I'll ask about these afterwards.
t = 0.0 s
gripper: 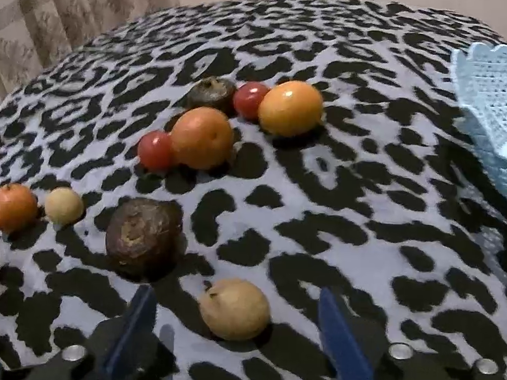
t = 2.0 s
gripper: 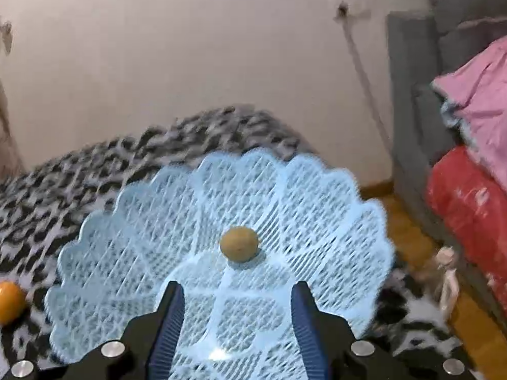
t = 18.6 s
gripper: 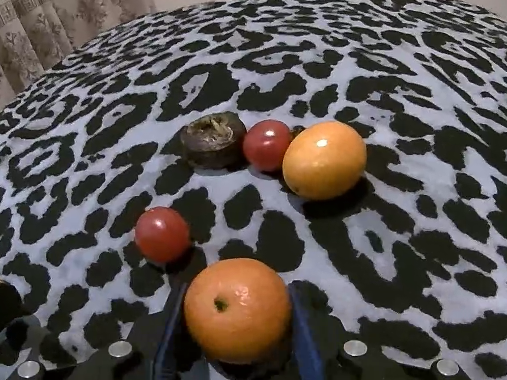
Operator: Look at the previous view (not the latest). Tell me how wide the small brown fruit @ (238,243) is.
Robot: 29 mm
